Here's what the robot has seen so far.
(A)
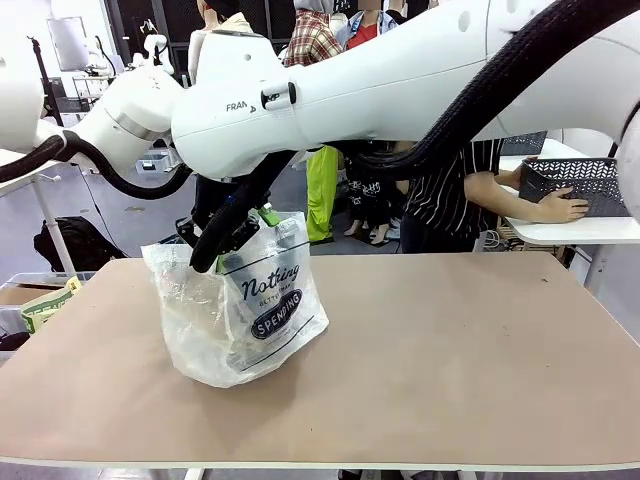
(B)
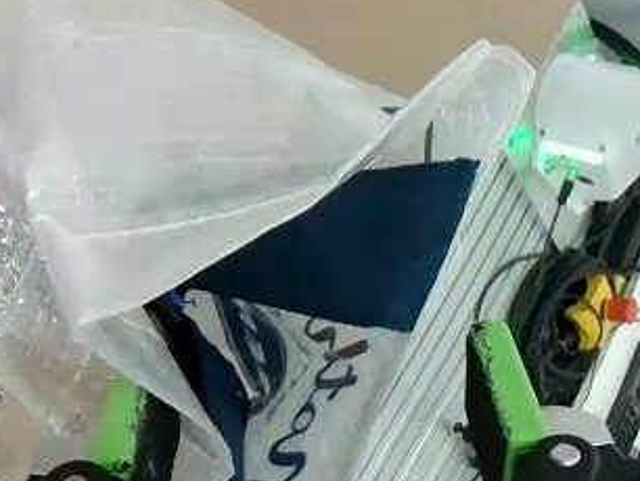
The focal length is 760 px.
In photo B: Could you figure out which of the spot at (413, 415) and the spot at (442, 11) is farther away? The spot at (413, 415)
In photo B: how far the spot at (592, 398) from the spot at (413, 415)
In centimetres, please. 23 cm
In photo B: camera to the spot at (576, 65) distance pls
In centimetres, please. 86 cm
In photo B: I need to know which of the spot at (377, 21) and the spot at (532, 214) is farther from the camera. The spot at (532, 214)
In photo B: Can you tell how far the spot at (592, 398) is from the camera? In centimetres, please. 87 cm
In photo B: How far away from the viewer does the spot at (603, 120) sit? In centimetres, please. 82 cm
